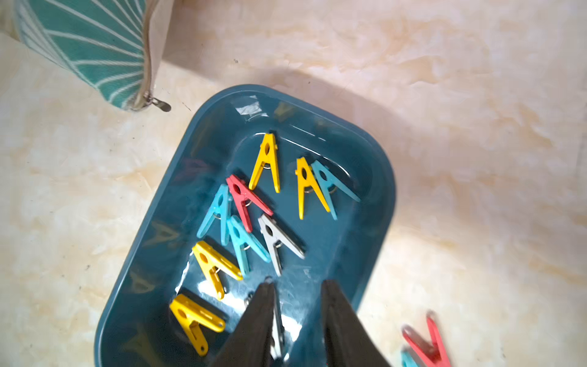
lateral correction for the box at <377, 196> (centimetres; use signs: + is left)	-6.4
lateral correction for the pillow at <95, 47> (centimetres; count left as positive)	+13.0
